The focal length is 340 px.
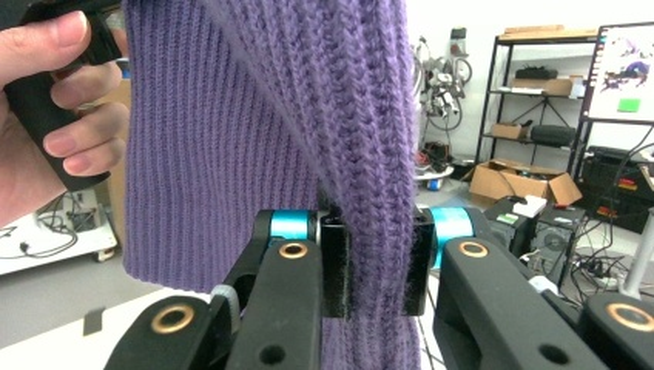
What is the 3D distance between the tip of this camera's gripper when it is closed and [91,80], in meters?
0.166

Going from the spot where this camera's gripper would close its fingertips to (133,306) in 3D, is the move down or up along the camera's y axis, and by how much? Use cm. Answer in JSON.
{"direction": "down", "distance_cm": 16.6}

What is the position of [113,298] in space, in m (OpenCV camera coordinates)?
(-0.939, 0.498, 1.461)

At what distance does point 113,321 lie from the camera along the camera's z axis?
44.7cm

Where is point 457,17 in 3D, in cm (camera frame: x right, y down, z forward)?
(122.1, -156.8, 310.9)

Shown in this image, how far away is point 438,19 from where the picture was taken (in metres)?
3.246

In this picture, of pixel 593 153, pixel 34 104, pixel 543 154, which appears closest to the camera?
pixel 34 104

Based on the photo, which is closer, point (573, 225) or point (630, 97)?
point (630, 97)

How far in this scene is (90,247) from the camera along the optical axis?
5.447 feet

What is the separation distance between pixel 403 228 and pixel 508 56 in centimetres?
340.2

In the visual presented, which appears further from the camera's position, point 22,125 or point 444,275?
point 22,125

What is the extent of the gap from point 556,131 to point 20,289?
132.93 inches

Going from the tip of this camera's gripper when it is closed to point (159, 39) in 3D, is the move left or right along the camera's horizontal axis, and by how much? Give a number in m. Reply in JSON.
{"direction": "left", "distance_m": 0.079}

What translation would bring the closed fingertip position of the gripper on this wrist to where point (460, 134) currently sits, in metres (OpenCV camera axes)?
(1.298, -0.501, 3.154)

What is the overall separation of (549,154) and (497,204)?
1567mm

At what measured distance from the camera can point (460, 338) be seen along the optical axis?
0.230 ft

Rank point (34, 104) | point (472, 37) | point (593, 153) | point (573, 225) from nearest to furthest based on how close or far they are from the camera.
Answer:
point (34, 104), point (573, 225), point (593, 153), point (472, 37)

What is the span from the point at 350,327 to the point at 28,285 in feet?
6.594

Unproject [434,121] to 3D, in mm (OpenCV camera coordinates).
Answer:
(1083, -648, 3371)

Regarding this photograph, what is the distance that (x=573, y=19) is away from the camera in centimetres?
245.4

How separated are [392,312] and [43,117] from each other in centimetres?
20.2

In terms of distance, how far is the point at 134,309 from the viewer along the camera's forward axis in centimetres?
47.0

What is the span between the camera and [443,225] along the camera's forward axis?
8.5cm

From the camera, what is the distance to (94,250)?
1.646 meters

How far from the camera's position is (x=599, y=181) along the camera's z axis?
2248 mm

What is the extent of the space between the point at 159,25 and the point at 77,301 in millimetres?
1743

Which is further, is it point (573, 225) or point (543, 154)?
point (543, 154)
